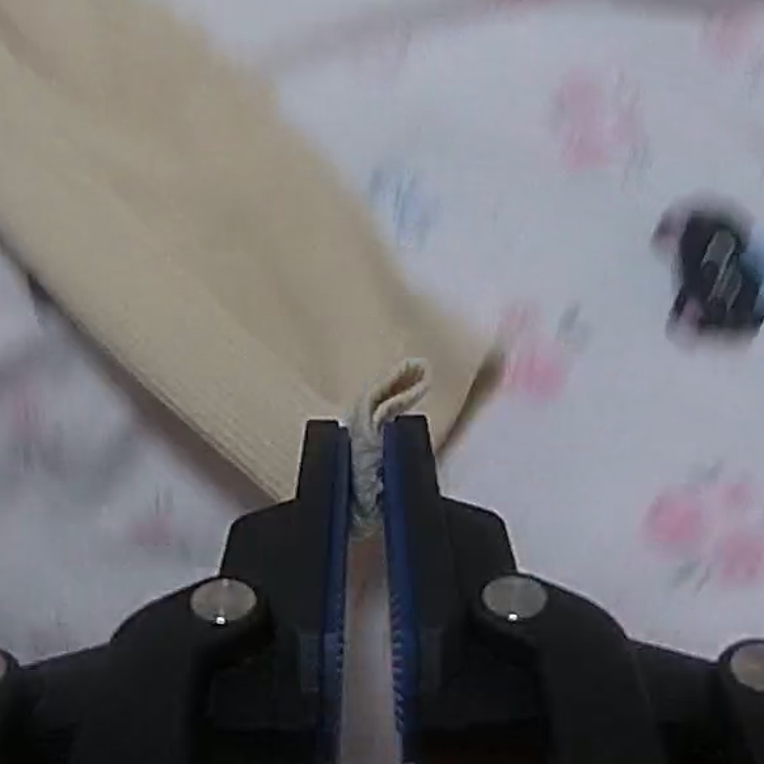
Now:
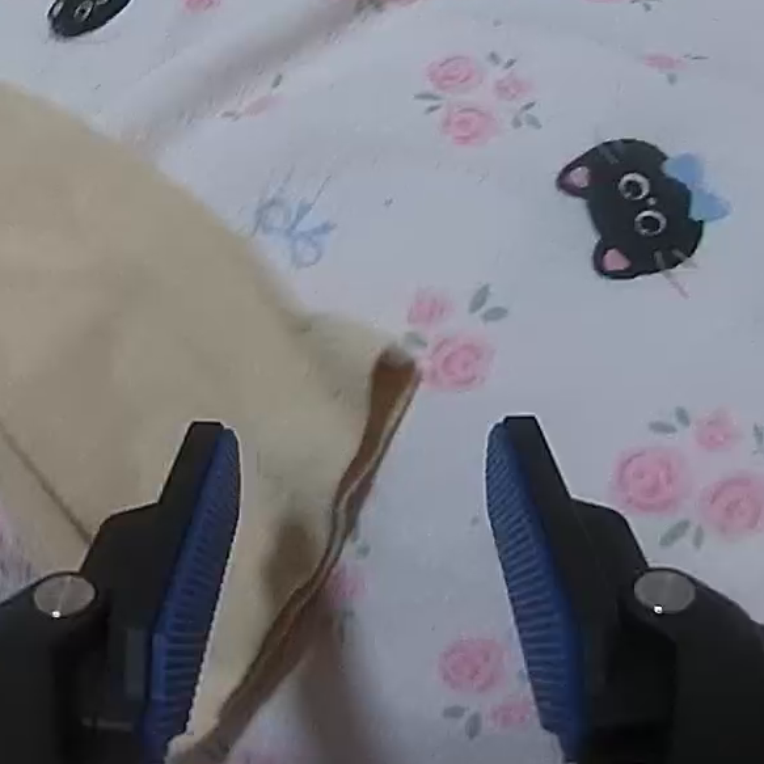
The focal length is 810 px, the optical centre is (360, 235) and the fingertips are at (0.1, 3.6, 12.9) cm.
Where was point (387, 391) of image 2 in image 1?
[478, 390]
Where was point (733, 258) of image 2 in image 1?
out of view
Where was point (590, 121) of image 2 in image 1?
[689, 179]
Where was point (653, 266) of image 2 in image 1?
[719, 330]
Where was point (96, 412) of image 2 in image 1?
[175, 338]
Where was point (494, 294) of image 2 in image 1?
[581, 320]
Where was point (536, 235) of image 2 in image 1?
[625, 274]
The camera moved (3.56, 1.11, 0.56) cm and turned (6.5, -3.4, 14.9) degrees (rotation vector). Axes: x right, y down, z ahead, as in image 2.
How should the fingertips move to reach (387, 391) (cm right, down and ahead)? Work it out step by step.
Same point in image 1: (478, 390)
Lens distortion: small
Without the rotation = (478, 390) rotated by (-6.5, 3.4, -14.9) degrees = (581, 445)
Parallax in x = 581 − 387 = 194 px
Pixels from centre = 581 − 360 = 221 px
Depth = (focal length × move right − pixels from centre × move ahead) / parallax = (810 × 3.56 − 221 × 0.56) / 194 = (2883.6 − 123.76) / 194 = 2759.84 / 194 = 14.2 cm
Right of the camera = (x − centre x) × depth / focal length = (387 − 360) × 14.2 / 810 = 0.5 cm
Down from the camera = (y − centre y) × depth / focal length = (391 − 235) × 14.2 / 810 = 2.7 cm
From the fingertips = (right, down, depth) − fingertips = (0.5, 2.7, 14.2) − (0.1, 3.6, 12.9) = (0.4, -0.9, 1.3) cm
Between the fingers? maybe
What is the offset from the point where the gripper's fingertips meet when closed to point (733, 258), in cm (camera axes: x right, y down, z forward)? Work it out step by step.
Same point in image 1: out of view, so can't triangulate
Depth by eye ≈ 14.7 cm
Right of the camera ≈ 7.3 cm
Down from the camera ≈ 0.5 cm
From the fingertips = (right, down, depth) − fingertips = (7.3, 0.5, 14.7) − (0.1, 3.6, 12.9) = (7.2, -3.1, 1.8) cm
Between the fingers? no
